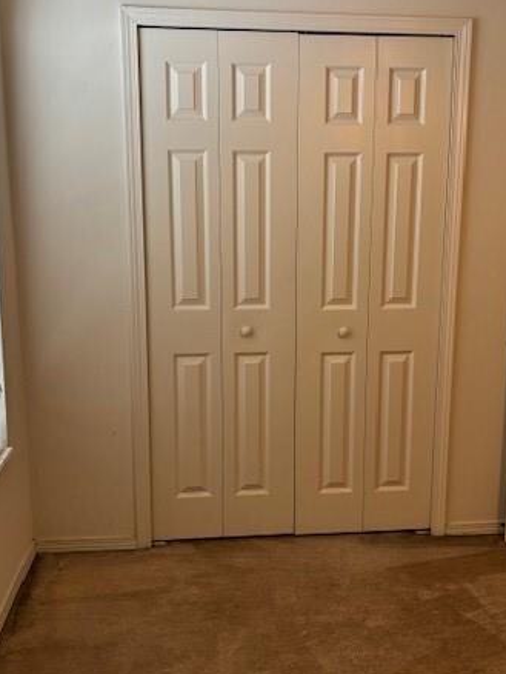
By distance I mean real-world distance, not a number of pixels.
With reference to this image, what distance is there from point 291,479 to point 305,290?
30.6 inches

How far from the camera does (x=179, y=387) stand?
8.57ft

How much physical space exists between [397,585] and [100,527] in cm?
116

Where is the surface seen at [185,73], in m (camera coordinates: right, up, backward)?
(-0.24, 0.94, -2.39)

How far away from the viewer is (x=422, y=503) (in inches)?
109

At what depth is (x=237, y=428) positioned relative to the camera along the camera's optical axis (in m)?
2.67

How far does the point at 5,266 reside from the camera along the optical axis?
2.33 m

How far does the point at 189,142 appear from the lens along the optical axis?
7.98 ft

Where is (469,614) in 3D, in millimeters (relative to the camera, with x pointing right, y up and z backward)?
(729, -932, -2224)

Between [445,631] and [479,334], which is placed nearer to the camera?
[445,631]

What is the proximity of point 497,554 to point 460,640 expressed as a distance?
2.03ft

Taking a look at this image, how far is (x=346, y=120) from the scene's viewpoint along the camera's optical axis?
2.47m

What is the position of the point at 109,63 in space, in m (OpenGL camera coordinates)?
(-0.50, 0.96, -2.36)

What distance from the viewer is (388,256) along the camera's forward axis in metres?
2.58

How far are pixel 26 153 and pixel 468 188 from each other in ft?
5.36

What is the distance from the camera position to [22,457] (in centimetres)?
249

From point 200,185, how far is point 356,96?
2.18 feet

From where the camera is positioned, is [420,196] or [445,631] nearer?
[445,631]

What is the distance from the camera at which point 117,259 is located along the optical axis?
2480 mm

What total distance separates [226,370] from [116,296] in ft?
1.67
